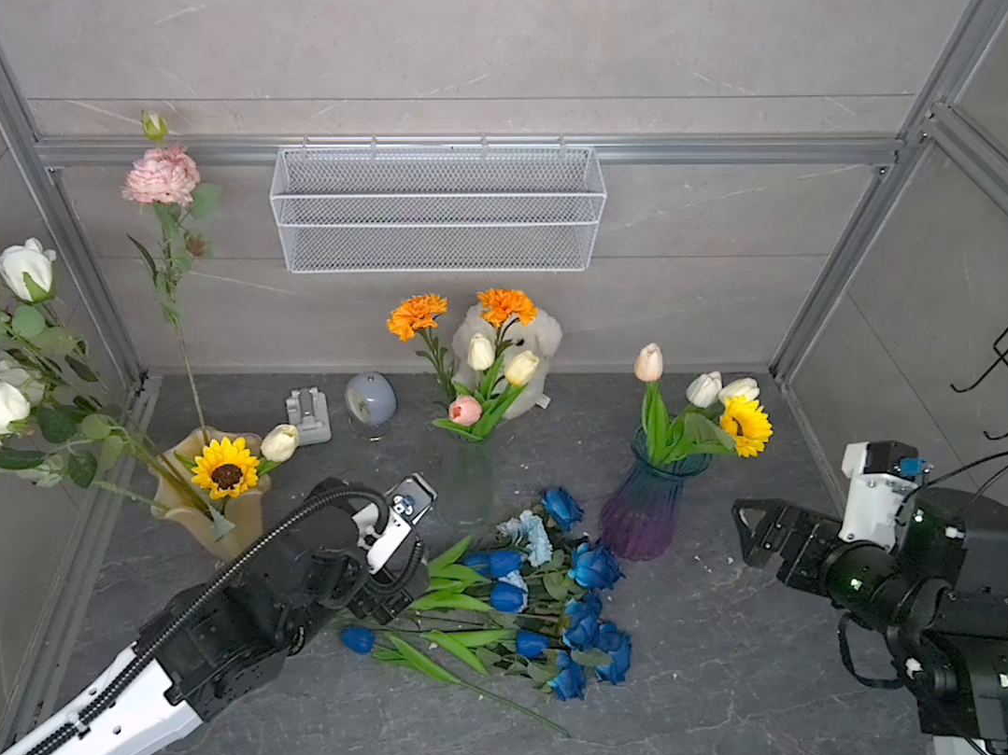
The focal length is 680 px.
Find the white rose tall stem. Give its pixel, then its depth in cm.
(26, 266), 70.1 cm
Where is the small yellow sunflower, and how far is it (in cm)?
(226, 469), 77.8 cm
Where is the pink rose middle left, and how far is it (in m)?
(161, 175), 0.748 m
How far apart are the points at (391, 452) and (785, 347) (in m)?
0.73
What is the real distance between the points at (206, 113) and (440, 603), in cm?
72.0
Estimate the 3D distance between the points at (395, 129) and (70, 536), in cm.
79.7
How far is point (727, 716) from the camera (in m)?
0.85
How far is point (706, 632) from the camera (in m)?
0.93
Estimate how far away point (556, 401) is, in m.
1.19
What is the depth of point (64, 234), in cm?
101.5
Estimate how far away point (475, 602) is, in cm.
86.3
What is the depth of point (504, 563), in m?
0.85
